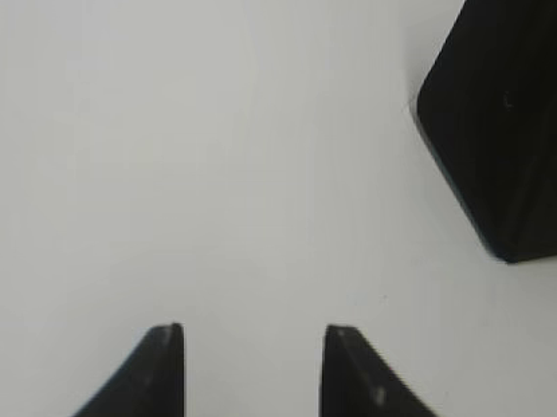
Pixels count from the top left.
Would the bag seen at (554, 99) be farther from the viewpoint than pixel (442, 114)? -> no
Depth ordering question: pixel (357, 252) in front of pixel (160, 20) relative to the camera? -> yes
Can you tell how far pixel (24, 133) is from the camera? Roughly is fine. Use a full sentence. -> The range from the camera to pixel (24, 133) is 487 millimeters.
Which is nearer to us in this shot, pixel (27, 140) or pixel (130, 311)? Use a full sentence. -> Weighing pixel (27, 140) against pixel (130, 311) for camera distance, the nearer is pixel (130, 311).
